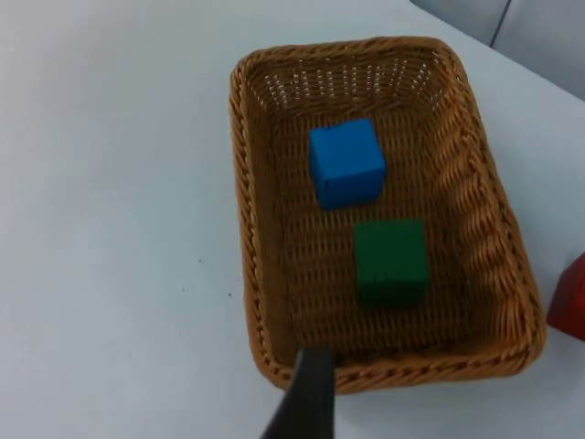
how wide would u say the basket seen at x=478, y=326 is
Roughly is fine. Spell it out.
nineteen centimetres
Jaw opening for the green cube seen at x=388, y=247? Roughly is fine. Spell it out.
five centimetres
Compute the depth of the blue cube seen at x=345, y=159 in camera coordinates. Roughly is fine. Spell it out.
forty-three centimetres
